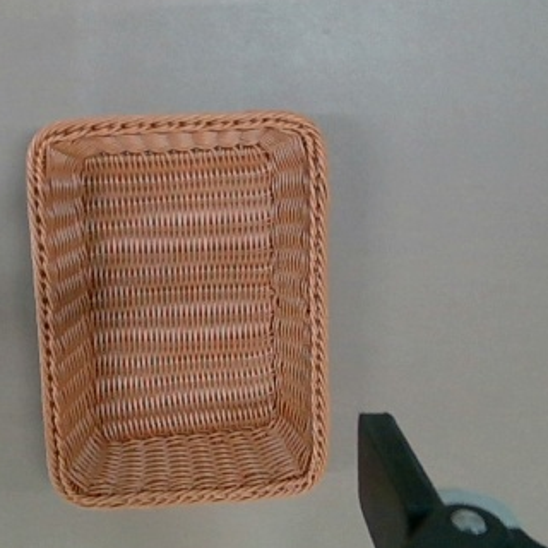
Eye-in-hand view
What's the approach distance from the fingertips to the basket seen at <178, 225>? Approximately 44.0 cm
Does the hand's line of travel pass the basket seen at <178, 225> at a distance of 1.5 cm or less? Yes or no? No
